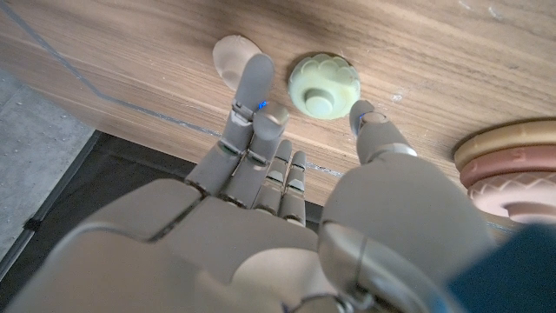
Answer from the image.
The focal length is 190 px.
Looking through the camera, the spot at x=155, y=136 is about 45.3 centimeters away.
Comparing the spot at x=433, y=96 with the spot at x=417, y=19, the object at greater depth is the spot at x=433, y=96.
Between the spot at x=158, y=130 and the spot at x=144, y=49, the one closer to the camera is the spot at x=144, y=49.
